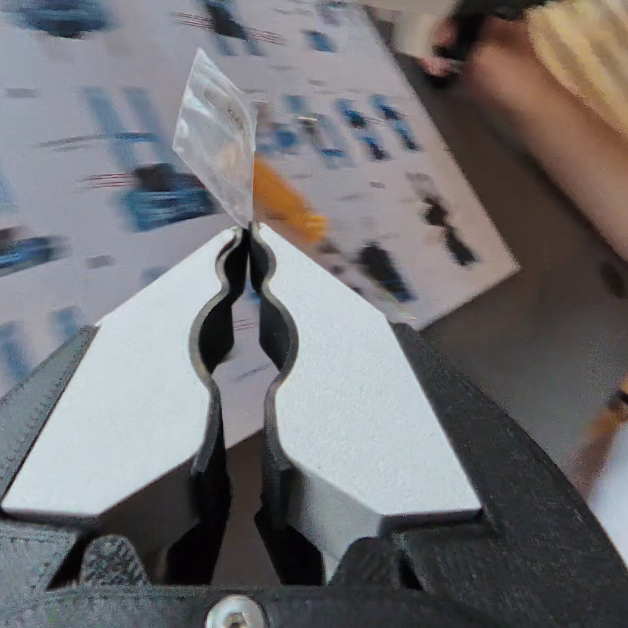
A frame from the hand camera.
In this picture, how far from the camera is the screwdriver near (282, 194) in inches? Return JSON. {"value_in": 10.7}
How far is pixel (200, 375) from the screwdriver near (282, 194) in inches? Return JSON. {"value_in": 8.0}
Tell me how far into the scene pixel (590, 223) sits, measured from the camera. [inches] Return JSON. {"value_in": 19.9}
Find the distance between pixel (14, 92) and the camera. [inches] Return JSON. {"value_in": 8.1}
